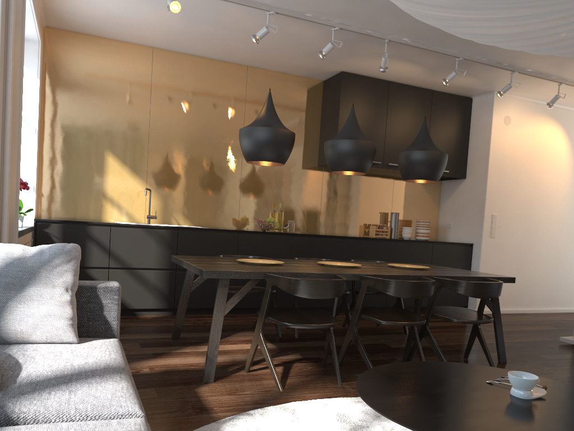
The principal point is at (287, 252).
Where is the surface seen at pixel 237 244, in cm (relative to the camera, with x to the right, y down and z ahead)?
(-51, -8, 515)

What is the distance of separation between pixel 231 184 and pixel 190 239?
1122 millimetres

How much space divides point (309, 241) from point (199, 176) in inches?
57.3

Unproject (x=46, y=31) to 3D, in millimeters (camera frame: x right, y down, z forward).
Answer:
(-2391, -2204, 4935)

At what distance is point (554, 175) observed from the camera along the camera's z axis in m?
6.66

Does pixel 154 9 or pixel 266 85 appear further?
pixel 266 85

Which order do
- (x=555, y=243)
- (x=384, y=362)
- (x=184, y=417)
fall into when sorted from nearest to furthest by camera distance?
(x=184, y=417), (x=384, y=362), (x=555, y=243)

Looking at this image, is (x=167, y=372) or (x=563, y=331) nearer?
(x=167, y=372)

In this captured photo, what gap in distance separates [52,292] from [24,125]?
3.13m

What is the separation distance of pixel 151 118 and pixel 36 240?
1.83 metres

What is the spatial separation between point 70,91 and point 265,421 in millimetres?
4184

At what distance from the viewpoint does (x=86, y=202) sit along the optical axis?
520 centimetres

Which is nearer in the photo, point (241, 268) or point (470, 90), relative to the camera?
point (241, 268)

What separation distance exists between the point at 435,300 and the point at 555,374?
1084 mm

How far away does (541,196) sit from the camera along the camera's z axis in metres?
6.59

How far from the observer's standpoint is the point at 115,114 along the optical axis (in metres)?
5.25

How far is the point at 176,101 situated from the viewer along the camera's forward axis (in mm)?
5478

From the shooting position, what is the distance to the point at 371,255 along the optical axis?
19.0 ft

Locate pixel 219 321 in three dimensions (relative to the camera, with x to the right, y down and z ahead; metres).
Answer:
(-0.41, 0.42, 3.03)

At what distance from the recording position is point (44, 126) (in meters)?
4.99

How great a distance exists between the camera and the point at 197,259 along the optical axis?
365 centimetres

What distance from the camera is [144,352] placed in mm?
3547

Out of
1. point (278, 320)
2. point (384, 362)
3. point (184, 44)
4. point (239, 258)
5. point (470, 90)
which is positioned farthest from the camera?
point (470, 90)
